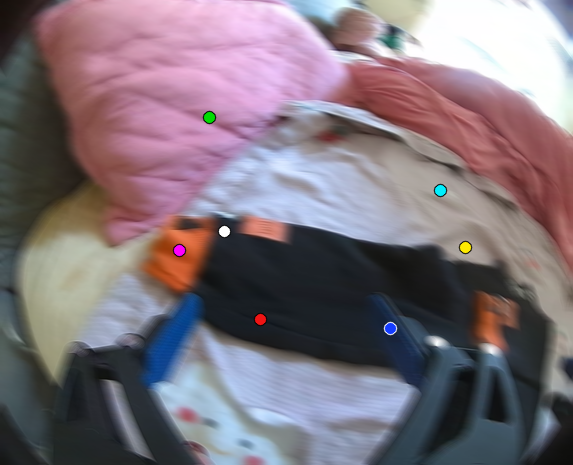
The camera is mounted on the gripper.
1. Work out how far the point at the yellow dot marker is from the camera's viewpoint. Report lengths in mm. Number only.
263
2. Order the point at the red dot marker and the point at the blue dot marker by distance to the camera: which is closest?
point at the blue dot marker
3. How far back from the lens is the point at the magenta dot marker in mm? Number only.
171
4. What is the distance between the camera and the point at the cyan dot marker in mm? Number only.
326
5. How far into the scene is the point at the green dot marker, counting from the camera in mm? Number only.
244
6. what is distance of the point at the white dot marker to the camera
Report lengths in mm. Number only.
200
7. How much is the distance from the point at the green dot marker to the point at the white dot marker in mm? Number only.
161
